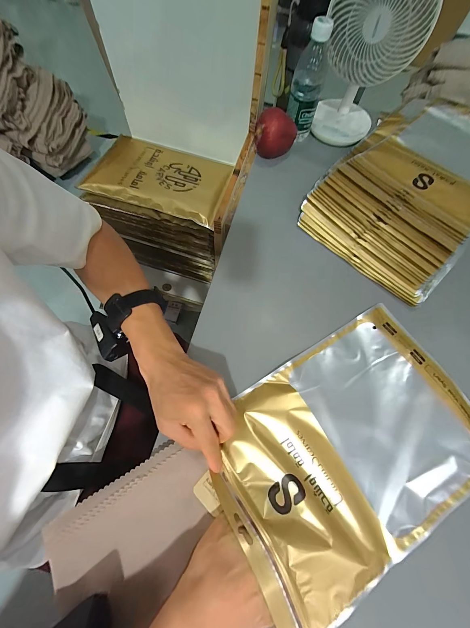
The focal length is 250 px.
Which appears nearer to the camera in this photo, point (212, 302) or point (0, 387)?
point (0, 387)

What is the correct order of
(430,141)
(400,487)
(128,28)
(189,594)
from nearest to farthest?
(189,594) → (400,487) → (128,28) → (430,141)

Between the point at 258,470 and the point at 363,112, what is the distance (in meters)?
0.729

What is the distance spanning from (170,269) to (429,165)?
689mm

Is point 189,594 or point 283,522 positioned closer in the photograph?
point 189,594

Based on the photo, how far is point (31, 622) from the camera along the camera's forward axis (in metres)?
0.737

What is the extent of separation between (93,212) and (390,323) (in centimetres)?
45.2

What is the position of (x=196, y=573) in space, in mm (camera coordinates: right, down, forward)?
(-36, 240, 230)

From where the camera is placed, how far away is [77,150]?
4.438 ft

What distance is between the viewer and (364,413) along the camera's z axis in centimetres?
33.6

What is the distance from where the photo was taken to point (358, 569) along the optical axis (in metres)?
0.264

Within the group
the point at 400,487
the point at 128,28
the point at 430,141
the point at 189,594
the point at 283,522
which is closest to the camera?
the point at 189,594

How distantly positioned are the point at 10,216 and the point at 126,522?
327mm

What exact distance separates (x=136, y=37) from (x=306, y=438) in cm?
71.1

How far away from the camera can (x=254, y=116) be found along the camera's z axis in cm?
51.9

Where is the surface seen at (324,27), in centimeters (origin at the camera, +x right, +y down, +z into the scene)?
(14.7, -47.0, 40.7)

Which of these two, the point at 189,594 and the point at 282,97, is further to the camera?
the point at 282,97

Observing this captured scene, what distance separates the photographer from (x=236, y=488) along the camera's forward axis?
0.286 meters

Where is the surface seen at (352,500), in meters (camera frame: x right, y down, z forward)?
(0.139, 0.221, 0.293)

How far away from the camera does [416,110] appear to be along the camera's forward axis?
56.2 centimetres

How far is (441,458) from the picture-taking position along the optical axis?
313mm

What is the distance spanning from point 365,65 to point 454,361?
0.558 metres

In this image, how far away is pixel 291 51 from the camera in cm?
46.9
